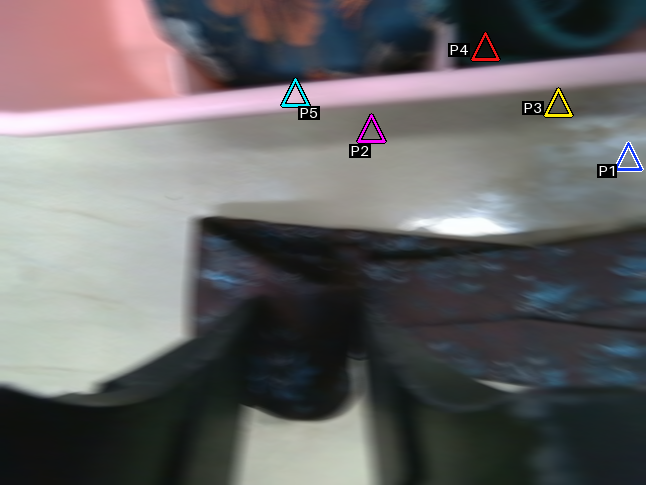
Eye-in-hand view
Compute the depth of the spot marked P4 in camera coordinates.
9.6 cm
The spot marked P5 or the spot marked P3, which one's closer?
the spot marked P5
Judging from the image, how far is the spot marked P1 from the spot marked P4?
10.5 cm
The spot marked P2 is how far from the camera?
16.4 cm
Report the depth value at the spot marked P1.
15.8 cm
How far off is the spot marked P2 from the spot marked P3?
7.4 cm
